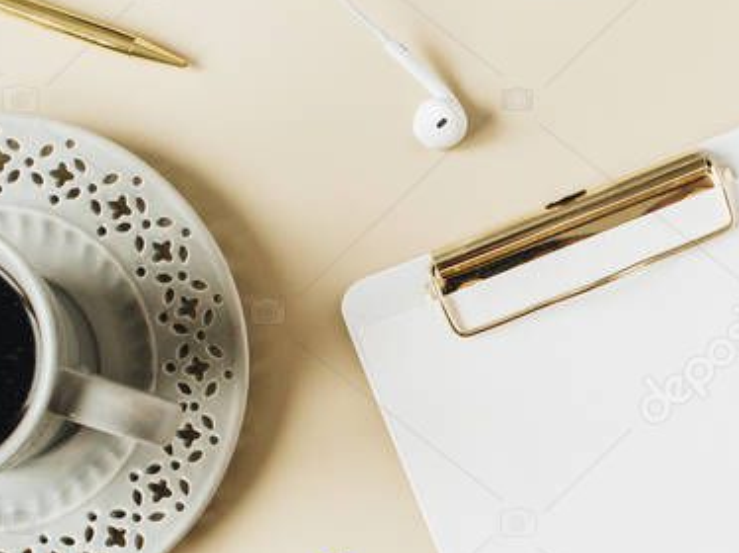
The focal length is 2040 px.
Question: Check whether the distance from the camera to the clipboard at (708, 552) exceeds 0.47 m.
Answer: yep

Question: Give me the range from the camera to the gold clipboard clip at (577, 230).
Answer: approximately 0.614 m

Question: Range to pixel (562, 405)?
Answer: approximately 0.619 m

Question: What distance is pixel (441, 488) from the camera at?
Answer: approximately 0.618 m

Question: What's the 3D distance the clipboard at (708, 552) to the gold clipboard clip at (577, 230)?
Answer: approximately 0.105 m

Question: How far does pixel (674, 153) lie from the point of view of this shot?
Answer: approximately 0.623 m

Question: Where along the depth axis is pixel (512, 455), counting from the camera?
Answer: approximately 0.618 m

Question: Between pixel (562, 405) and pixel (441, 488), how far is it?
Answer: approximately 0.044 m

